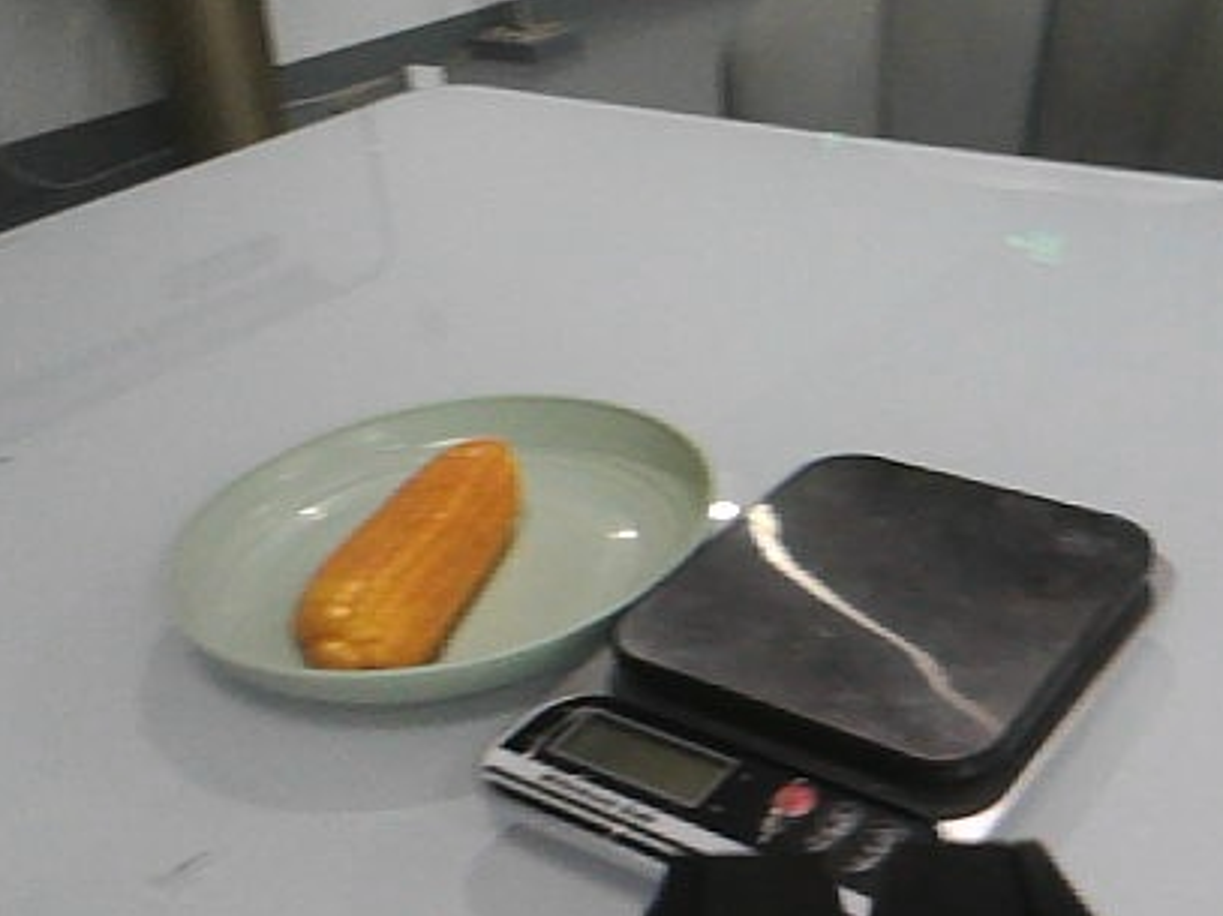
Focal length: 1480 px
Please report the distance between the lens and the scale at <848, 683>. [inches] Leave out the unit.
17
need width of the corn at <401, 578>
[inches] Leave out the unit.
2
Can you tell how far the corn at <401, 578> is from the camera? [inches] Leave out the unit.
19
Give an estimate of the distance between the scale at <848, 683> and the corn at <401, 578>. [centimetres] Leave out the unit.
16
